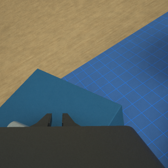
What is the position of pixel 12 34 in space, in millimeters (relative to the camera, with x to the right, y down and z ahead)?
(-816, -565, 1870)

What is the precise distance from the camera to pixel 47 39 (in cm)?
163.1

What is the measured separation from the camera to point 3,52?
66.05 inches

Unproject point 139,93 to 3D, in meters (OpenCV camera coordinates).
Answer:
(0.095, 0.016, 0.297)

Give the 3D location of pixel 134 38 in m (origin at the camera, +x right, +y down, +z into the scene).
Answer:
(0.111, -0.100, 0.385)

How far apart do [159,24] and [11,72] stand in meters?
1.325

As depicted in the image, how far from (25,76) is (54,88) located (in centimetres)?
123.8

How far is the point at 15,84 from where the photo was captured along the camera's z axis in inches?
52.81

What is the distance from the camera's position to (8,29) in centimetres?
196.5

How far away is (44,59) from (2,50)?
0.591 meters

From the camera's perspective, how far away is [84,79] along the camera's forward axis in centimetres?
34.6

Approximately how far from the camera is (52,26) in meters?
1.765

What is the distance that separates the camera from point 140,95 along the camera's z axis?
11.61 inches

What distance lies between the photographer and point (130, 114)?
0.909ft

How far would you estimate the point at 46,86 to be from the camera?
226 millimetres
